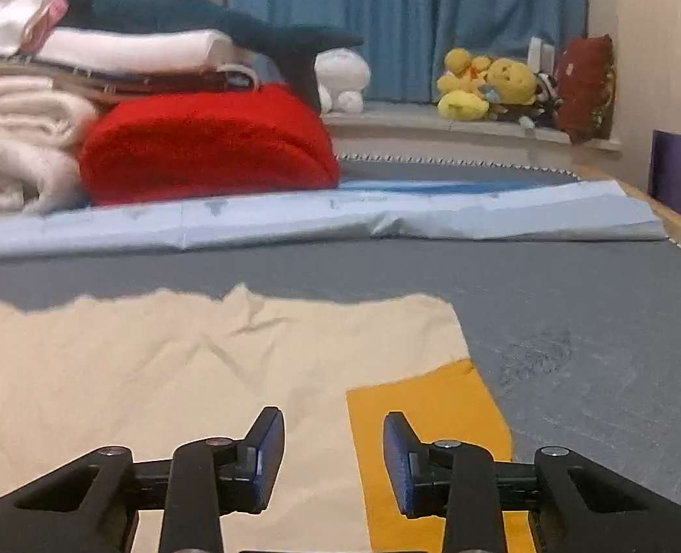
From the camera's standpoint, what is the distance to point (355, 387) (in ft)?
1.48

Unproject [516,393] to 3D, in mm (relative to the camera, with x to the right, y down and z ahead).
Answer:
(178, 117, 457)

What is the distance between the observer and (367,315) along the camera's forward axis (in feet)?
1.94

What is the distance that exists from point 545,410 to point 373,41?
6.393 feet

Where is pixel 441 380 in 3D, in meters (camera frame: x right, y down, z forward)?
(0.099, 0.100, 0.458)

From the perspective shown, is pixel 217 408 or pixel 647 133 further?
pixel 647 133

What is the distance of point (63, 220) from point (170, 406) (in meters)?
0.70

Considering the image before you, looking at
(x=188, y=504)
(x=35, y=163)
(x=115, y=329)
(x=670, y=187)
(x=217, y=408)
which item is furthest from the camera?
(x=670, y=187)

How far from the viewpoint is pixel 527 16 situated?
1.89 metres

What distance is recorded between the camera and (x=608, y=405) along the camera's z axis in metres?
0.43

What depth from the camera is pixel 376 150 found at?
58.61 inches

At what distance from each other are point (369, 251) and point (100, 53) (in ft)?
2.71

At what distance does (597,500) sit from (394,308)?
0.54m

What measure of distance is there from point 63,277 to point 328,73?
108.6cm

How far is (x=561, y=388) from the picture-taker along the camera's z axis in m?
0.46

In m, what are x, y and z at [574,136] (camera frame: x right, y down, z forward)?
(0.771, -0.472, 1.423)

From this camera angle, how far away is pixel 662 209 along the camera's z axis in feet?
3.30

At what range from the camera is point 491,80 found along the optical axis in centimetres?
147.8

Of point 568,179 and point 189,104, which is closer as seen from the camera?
point 189,104

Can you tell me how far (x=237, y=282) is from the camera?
2.311 feet

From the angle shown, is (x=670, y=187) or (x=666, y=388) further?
(x=670, y=187)

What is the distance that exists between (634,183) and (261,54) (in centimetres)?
120.3

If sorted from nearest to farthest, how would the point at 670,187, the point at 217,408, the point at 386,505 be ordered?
the point at 386,505 < the point at 217,408 < the point at 670,187
